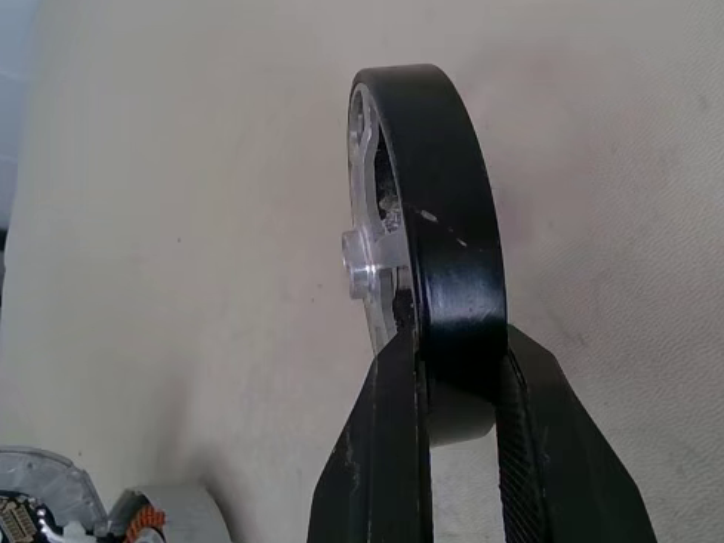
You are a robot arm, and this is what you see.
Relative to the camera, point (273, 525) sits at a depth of eight inches.
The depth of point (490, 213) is three inches.
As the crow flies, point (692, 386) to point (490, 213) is two inches.
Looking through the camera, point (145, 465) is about eleven inches away.
